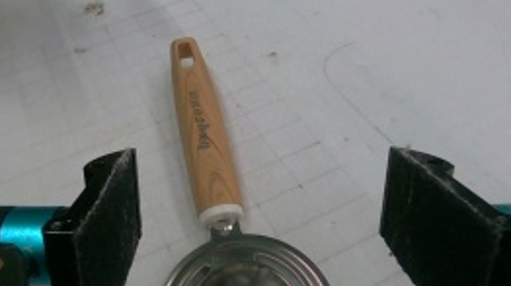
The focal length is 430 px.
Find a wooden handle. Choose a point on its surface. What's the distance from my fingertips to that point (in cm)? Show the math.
Where the fingertips would meet: pixel (252, 187), depth ≈ 11.2 cm
Wooden handle: pixel (207, 154), depth ≈ 20.2 cm
Forward = object depth - fingertip depth = 20.2 - 11.2 = 9.0 cm
Right of the fingertips ≈ -1.4 cm
Down from the fingertips ≈ -1.0 cm
Distance = √(forward² + right² + down²) = √(9.0² + (-1.4)² + (-1.0)²) = 9.2 cm
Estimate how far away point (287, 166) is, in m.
0.218
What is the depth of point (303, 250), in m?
0.188
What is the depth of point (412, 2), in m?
0.301
